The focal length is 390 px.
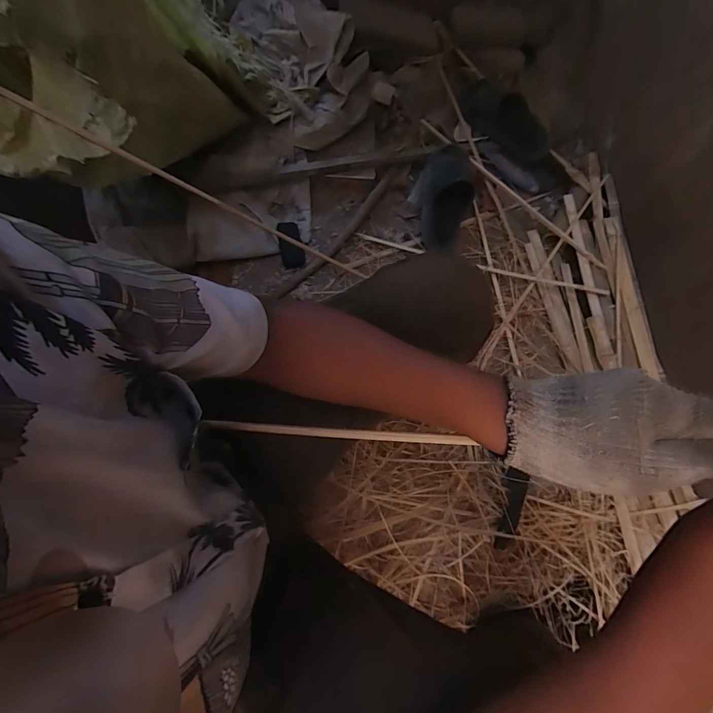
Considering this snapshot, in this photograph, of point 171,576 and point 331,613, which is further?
point 331,613

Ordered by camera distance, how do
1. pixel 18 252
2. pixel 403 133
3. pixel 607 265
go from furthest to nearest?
1. pixel 403 133
2. pixel 607 265
3. pixel 18 252

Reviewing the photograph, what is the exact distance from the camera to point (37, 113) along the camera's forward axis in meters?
0.465

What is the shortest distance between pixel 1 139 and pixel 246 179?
1.570ft

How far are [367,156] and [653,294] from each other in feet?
2.361

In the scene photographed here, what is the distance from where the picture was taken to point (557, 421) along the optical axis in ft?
0.781

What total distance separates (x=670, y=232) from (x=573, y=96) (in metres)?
0.531

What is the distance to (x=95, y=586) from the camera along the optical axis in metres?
0.182

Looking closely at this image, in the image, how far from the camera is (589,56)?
0.985 meters

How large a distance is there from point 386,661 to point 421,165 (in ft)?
3.285

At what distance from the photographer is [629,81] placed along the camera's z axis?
0.884 m

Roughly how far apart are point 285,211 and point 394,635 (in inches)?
34.80

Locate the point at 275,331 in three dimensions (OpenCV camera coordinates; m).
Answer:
(-0.067, -0.021, 0.326)

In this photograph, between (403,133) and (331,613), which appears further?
(403,133)

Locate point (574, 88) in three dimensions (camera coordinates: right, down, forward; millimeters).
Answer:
(596, -730, 1036)

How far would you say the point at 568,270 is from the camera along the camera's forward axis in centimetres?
90.5

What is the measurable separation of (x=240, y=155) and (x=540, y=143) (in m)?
0.746

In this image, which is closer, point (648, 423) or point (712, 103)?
point (648, 423)

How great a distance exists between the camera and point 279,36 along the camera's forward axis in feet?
2.885

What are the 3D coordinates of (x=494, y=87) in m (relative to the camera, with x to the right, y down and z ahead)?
(0.380, -0.740, 1.051)

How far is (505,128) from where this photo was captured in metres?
0.985

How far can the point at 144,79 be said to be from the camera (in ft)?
1.798

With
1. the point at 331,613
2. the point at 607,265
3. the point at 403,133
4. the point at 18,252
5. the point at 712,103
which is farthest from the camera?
the point at 403,133
